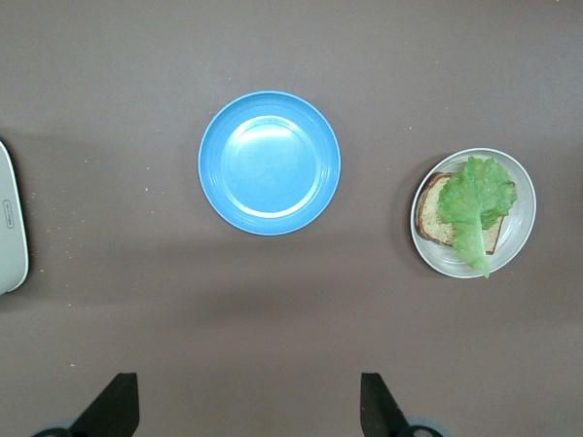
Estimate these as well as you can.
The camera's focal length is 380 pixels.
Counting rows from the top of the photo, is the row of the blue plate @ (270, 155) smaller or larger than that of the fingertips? smaller
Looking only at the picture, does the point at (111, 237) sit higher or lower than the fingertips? higher
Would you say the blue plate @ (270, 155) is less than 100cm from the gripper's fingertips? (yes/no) yes
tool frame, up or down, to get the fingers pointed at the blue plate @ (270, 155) up
